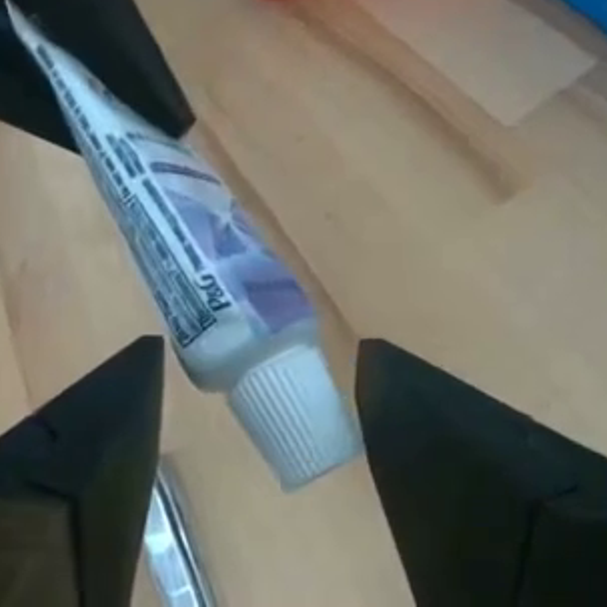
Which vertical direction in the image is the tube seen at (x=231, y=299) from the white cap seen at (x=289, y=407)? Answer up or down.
up
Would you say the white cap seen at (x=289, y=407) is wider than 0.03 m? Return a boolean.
false
